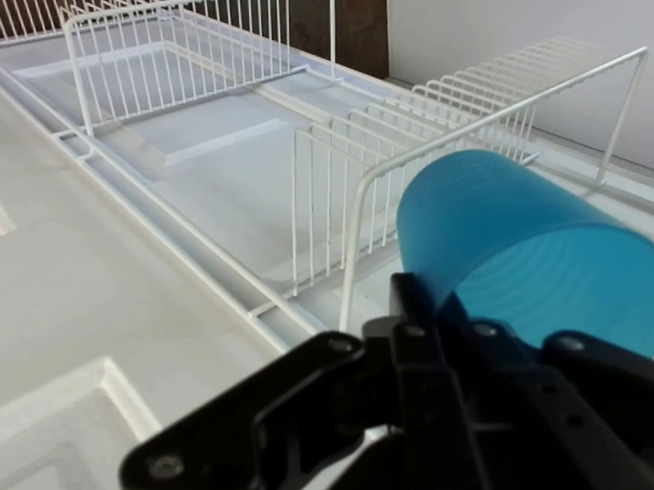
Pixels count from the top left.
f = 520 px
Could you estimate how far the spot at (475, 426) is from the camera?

Somewhere near 0.098 metres.

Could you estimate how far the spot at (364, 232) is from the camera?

Somewhere near 0.399 metres.

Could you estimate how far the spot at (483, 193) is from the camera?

Somewhere near 0.154 metres.

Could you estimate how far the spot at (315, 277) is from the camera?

Somewhere near 0.355 metres.

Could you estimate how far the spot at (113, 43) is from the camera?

Somewhere near 0.751 metres.

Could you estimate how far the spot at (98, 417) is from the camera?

Somewhere near 0.267 metres.

